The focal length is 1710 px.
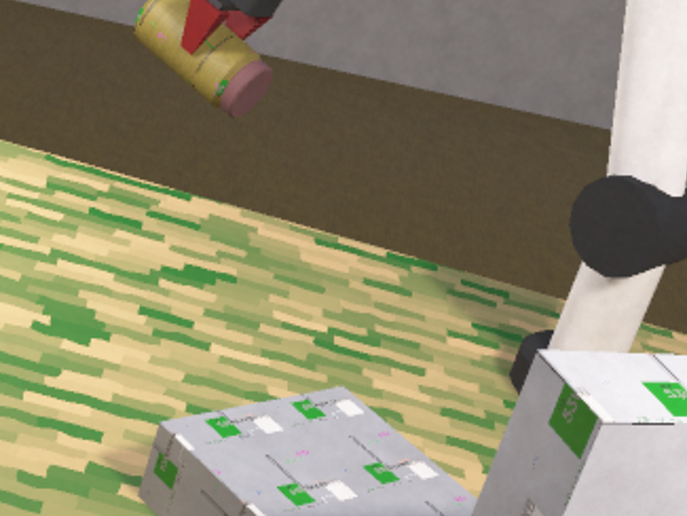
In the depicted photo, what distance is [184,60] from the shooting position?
5.096 ft

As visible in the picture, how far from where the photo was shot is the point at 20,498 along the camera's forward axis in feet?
3.414

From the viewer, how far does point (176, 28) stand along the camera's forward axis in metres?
1.553

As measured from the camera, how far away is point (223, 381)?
1240mm

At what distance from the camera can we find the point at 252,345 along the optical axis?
4.272ft

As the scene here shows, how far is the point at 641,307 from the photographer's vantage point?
1.324 meters

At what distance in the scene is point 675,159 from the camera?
4.196ft

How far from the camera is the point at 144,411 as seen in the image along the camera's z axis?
1.172 m

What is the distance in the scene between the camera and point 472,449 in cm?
126.2
